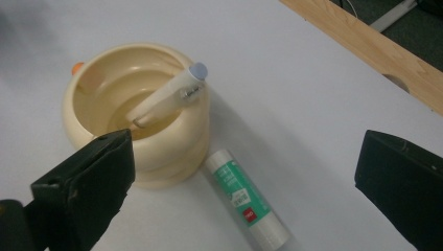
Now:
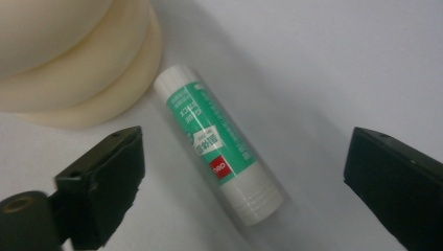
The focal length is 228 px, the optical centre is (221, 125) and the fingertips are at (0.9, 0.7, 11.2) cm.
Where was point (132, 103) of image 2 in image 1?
[192, 174]
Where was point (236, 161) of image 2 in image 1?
[259, 211]
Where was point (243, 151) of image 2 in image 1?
[263, 204]
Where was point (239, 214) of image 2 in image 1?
[262, 246]
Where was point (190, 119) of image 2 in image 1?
[230, 184]
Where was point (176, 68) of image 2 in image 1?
[220, 152]
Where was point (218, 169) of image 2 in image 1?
[249, 216]
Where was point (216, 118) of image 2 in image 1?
[246, 183]
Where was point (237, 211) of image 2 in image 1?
[260, 244]
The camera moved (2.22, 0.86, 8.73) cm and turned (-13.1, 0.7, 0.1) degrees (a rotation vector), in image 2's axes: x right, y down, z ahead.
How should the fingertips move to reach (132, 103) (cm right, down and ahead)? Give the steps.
Match in image 1: (192, 174)
Lens distortion: small
Corrected for the turn = (192, 174) rotated by (13.1, -0.7, -0.1) degrees = (190, 121)
Parallax in x = 190 − 132 = 58 px
Pixels from centre = 190 − 221 = -31 px
Depth = (focal length × move right − pixels from centre × move ahead) / parallax = (228 × 2.22 − (-31) × 8.73) / 58 = (506.16 − (-270.63)) / 58 = 776.79 / 58 = 13.4 cm
Right of the camera = (x − centre x) × depth / focal length = (132 − 221) × 13.4 / 228 = -5.2 cm
Down from the camera = (y − centre y) × depth / focal length = (103 − 125) × 13.4 / 228 = -1.3 cm
Offset = (right, down, depth) − fingertips = (-5.2, -1.3, 13.4) − (0.9, 0.7, 11.2) = (-6.1, -2.0, 2.2) cm
Between the fingers? no
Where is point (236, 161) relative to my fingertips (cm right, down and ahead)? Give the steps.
Match in image 1: (259, 211)
Lens distortion: small
Corrected for the turn = (259, 211) rotated by (13.1, -0.7, -0.1) degrees = (254, 155)
Parallax in x = 254 − 236 = 18 px
Pixels from centre = 254 − 221 = 33 px
Depth = (focal length × move right − pixels from centre × move ahead) / parallax = (228 × 2.22 − 33 × 8.73) / 18 = (506.16 − 288.09) / 18 = 218.07 / 18 = 12.1 cm
Right of the camera = (x − centre x) × depth / focal length = (236 − 221) × 12.1 / 228 = 0.8 cm
Down from the camera = (y − centre y) × depth / focal length = (161 − 125) × 12.1 / 228 = 1.9 cm
Offset = (right, down, depth) − fingertips = (0.8, 1.9, 12.1) − (0.9, 0.7, 11.2) = (-0.1, 1.2, 0.9) cm
Between the fingers? maybe
